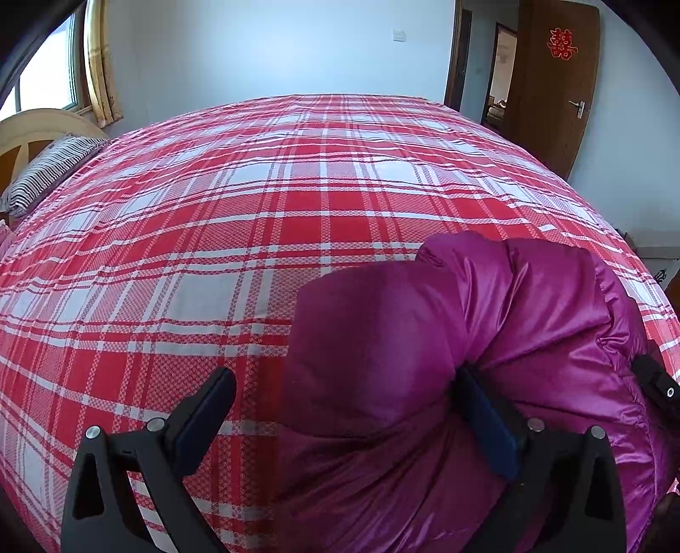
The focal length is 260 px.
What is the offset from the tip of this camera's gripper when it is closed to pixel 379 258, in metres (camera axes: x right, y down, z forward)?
(0.026, -0.059, 0.053)

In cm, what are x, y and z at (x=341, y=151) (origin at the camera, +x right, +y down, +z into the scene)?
(-0.1, -18.4, 30.6)

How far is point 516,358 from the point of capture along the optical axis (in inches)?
4.25

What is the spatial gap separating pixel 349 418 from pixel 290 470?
0.03 meters

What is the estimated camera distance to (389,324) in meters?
0.10

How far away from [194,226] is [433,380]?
221 mm

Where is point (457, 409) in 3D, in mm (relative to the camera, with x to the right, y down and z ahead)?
(52, 52, 101)

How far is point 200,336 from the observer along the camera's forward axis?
13.5cm

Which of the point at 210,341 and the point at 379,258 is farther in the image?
the point at 379,258

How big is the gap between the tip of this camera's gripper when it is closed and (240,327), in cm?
6.2

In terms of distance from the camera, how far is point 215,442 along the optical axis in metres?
0.10

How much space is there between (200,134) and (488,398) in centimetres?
65.5

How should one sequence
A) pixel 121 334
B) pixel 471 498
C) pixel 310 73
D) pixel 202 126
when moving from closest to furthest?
pixel 471 498
pixel 121 334
pixel 202 126
pixel 310 73

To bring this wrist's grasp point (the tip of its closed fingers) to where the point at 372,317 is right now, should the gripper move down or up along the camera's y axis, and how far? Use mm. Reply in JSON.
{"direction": "up", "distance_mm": 26}

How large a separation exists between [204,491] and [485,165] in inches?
18.43

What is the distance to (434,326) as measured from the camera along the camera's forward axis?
0.10m

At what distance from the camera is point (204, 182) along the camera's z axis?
257 millimetres

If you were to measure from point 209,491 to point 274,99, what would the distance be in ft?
3.66

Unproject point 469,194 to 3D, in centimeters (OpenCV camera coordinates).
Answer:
(13.8, -10.7, 24.8)

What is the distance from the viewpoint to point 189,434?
0.217 feet

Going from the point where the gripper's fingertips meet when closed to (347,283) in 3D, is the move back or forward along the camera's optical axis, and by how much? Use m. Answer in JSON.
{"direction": "back", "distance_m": 0.022}

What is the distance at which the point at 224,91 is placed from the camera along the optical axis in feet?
4.38

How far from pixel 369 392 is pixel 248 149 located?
1.185 ft

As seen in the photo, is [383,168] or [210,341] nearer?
[210,341]

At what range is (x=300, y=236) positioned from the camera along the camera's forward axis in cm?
19.5

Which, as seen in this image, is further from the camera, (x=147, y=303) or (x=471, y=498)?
(x=147, y=303)

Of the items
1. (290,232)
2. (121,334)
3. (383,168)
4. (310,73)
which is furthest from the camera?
(310,73)
